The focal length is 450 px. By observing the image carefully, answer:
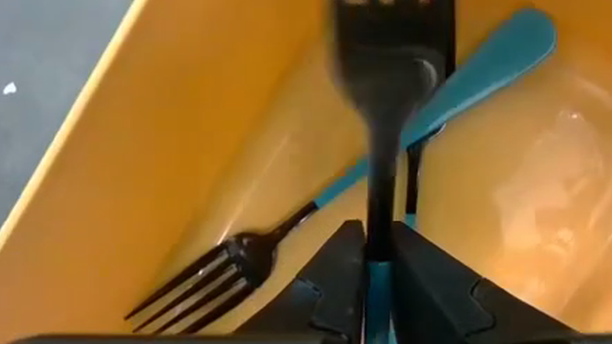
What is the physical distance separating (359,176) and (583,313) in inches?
3.31

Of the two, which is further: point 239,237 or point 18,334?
point 239,237

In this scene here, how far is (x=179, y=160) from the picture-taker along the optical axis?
0.454 feet

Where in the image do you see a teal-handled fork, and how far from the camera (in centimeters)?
(379,160), 9.0 centimeters

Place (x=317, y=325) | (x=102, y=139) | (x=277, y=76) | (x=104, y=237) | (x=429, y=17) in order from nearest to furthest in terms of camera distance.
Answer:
(x=317, y=325)
(x=429, y=17)
(x=102, y=139)
(x=104, y=237)
(x=277, y=76)

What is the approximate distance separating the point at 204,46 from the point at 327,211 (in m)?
0.072

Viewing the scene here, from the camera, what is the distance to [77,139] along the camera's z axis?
103 mm

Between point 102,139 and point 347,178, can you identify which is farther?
point 347,178

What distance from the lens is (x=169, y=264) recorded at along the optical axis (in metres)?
0.167

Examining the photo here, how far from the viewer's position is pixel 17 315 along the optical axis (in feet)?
0.387

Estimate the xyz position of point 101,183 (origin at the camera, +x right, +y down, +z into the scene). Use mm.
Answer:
(-51, 3, 117)

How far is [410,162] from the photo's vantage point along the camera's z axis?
0.151m

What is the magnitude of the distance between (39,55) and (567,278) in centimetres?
149.6

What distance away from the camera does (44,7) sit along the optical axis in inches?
52.06

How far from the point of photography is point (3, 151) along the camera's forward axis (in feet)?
4.450

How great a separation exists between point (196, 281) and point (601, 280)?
137 mm

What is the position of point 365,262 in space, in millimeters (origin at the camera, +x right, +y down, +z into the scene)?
(11, 17, 87)

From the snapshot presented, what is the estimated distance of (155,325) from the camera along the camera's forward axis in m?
0.166

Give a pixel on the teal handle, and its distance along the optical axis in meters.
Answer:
(376, 319), 0.089 meters
